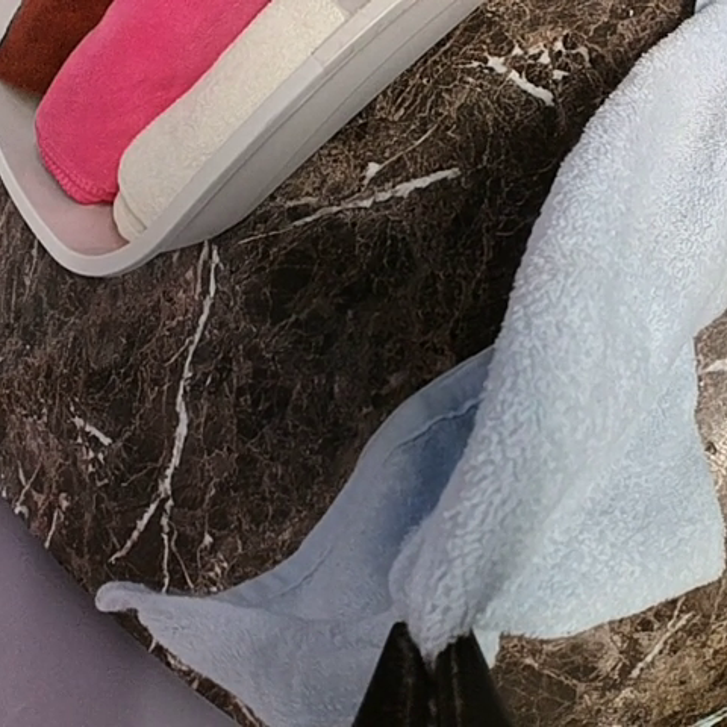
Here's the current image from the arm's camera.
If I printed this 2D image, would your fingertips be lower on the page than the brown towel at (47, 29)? Yes.
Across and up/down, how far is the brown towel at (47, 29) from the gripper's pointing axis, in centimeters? The in-plane displacement from the gripper axis to the brown towel at (47, 29) amounts to 21.4 centimeters left and 18.0 centimeters up.
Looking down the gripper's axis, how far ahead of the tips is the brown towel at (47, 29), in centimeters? Close to 19.3 centimeters.
